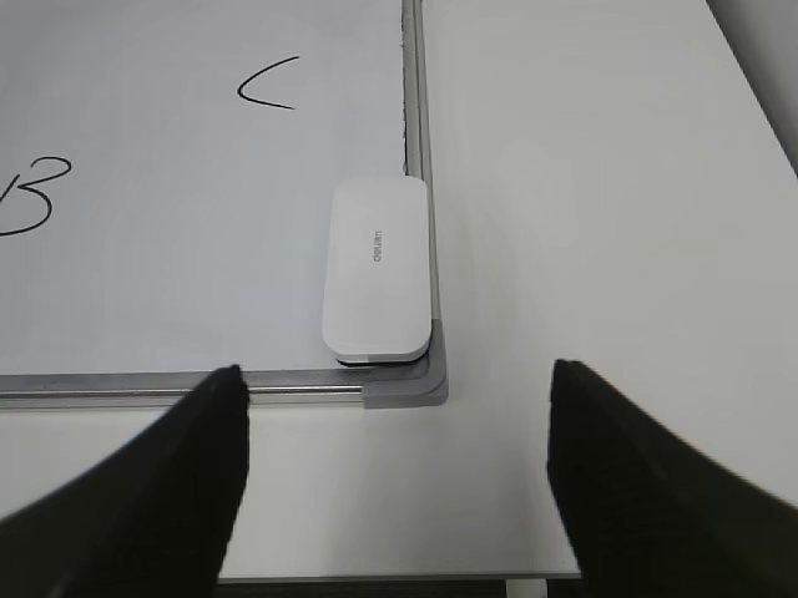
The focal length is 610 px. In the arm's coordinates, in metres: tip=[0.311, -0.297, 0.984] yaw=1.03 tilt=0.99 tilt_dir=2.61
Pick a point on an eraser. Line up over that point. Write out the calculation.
Eraser: pixel (377, 269)
Going straight down, the gripper lands at: (391, 560)
Offset right in the image: about -0.007 m
Offset up in the image: about 0.148 m
Image right, in the arm's axes = (cos(yaw), sin(yaw)) = (cos(1.03), sin(1.03)) = (0.515, 0.857)
Image up, in the arm's axes = (-sin(yaw), cos(yaw)) = (-0.857, 0.515)
Move = offset right * image right + offset up * image up = -0.007 * (0.515, 0.857) + 0.148 * (-0.857, 0.515) = (-0.130, 0.070) m
Target = tip + move = (0.311, -0.297) + (-0.130, 0.070) = (0.181, -0.227) m
Length of the move = sqrt((-0.130)^2 + 0.070^2) = 0.148 m
Lined up before moving (within 0.02 m)? 0.148 >= 0.02, so no
